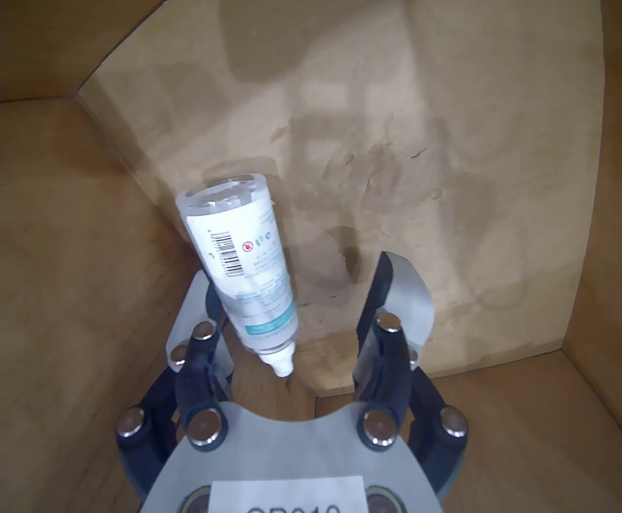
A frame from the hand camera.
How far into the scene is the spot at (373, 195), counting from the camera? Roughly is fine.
Roughly 15 cm

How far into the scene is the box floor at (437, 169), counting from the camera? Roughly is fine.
Roughly 14 cm

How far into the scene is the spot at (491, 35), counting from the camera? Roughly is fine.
Roughly 10 cm

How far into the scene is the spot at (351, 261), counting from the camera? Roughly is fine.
Roughly 18 cm

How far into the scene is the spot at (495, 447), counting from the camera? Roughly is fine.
Roughly 17 cm

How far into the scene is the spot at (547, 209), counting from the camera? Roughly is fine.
Roughly 14 cm

